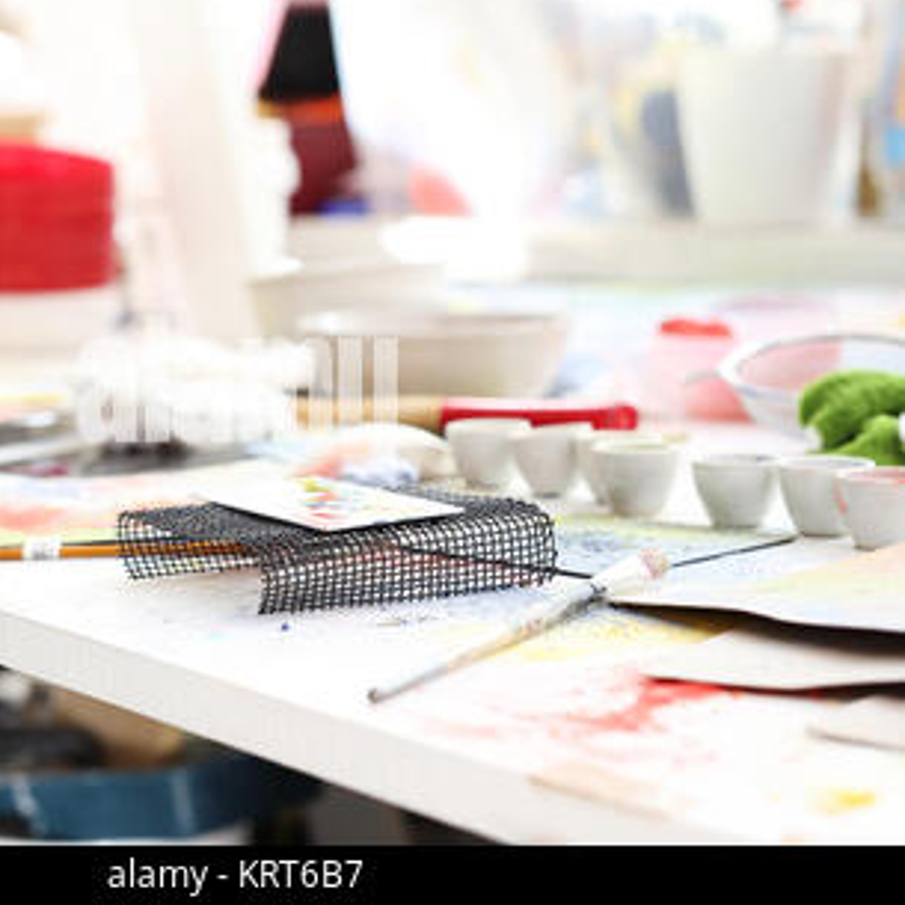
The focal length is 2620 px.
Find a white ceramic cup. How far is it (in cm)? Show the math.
Location: (769, 135)
Endpoints: (719, 48), (820, 221)
Apparent span = √((820 - 719)² + (221 - 48)²) = 200 px
Actual span ≈ 11.9 cm
Depth = focal length × actual span / apparent span = 2620 × 11.9 / 200 = 155.9 cm
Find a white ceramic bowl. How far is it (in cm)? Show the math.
Location: (452, 351)
Endpoints: (304, 333), (559, 357)
Apparent span = √((559 - 304)² + (357 - 333)²) = 256 px
Actual span ≈ 12.1 cm
Depth = focal length × actual span / apparent span = 2620 × 12.1 / 256 = 123.8 cm
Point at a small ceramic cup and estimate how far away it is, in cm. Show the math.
Location: (814, 494)
Endpoints: (814, 535), (817, 458)
Apparent span = √((817 - 814)² + (535 - 458)²) = 77 px
Actual span ≈ 3.0 cm
Depth = focal length × actual span / apparent span = 2620 × 3.0 / 77 = 102.1 cm
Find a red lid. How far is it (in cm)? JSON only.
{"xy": [34, 167], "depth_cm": 151.8}
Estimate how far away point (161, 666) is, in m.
0.89
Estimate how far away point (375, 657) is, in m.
0.90
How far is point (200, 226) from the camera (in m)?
1.56
